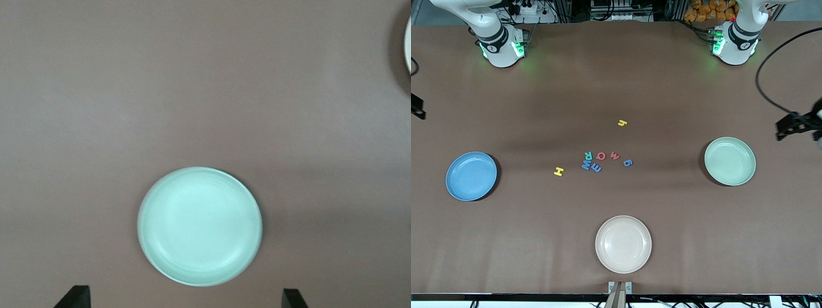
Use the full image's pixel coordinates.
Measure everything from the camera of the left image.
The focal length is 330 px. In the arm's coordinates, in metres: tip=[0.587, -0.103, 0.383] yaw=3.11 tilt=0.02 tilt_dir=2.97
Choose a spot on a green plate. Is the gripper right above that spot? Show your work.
Green plate: pixel (199, 226)
Spot straight below the gripper: (197, 198)
Offset right in the picture ≈ 0.002 m
Offset up in the picture ≈ -0.048 m
Picture right, in the arm's axes = (cos(yaw), sin(yaw)) = (cos(3.11), sin(3.11)) = (-1.000, 0.032)
Picture up, in the arm's axes = (-sin(yaw), cos(yaw)) = (-0.032, -1.000)
Move = offset right × picture right + offset up × picture up = 0.002 × (-1.000, 0.032) + (-0.048) × (-0.032, -1.000) = (0.000, 0.048) m
New position = tip + move = (0.587, -0.103) + (0.000, 0.048) = (0.587, -0.055) m
Distance to move = √(0.000² + 0.048²) = 0.048 m
Lined up (within 0.02 m)? 0.048 ≥ 0.02, so no
